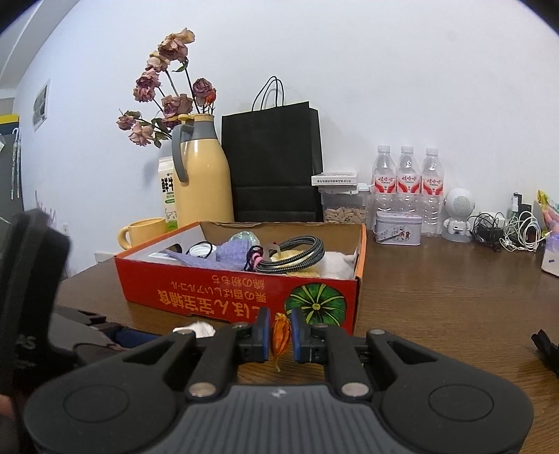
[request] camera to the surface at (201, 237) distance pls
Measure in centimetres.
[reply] Approx. 51.4 cm
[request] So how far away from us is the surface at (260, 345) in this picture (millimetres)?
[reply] Approx. 89 mm
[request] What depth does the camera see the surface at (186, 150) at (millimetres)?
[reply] Approx. 518 mm
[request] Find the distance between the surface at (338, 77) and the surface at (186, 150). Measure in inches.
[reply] Approx. 17.5 in
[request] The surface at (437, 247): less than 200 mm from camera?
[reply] No
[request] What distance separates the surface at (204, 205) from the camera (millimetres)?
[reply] Approx. 545 mm
